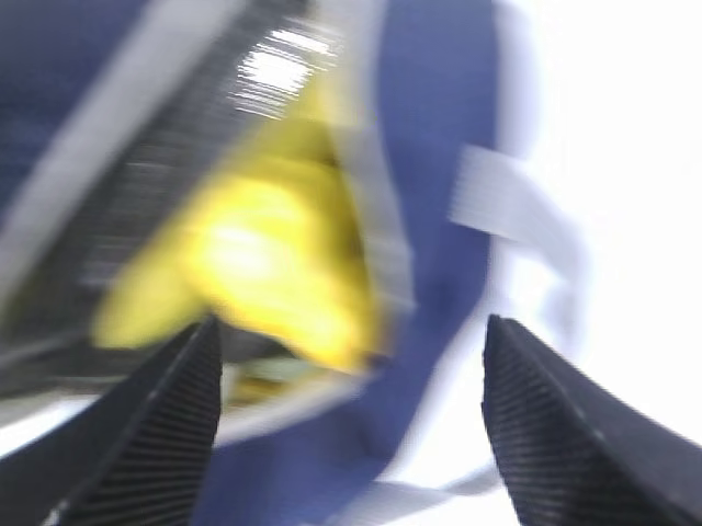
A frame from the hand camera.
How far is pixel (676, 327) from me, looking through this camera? 28.3 cm
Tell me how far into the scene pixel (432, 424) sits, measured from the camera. 30.8 cm
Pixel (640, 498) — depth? 6.1 cm
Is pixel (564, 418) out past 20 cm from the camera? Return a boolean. False
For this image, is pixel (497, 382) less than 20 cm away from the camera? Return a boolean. True
